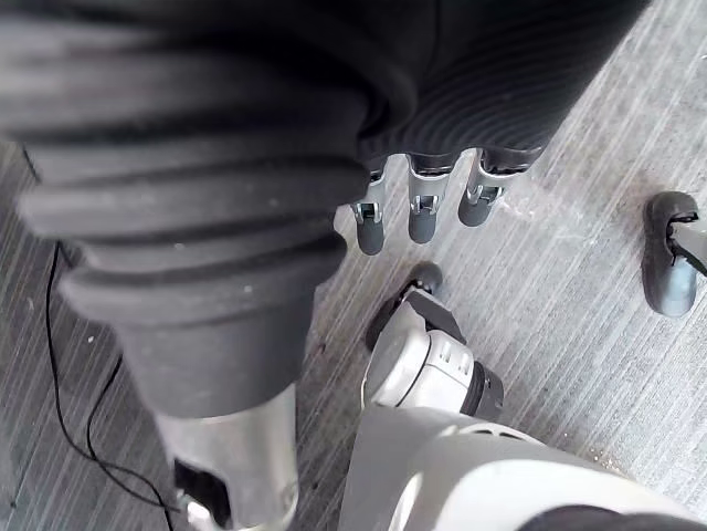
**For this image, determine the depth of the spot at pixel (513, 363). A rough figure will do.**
around 23 inches

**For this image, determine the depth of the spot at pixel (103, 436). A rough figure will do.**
around 30 inches

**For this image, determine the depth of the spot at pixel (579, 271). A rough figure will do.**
around 22 inches

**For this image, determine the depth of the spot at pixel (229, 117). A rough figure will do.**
around 2 inches

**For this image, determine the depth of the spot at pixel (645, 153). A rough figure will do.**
around 20 inches

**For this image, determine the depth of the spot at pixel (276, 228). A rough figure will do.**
around 2 inches

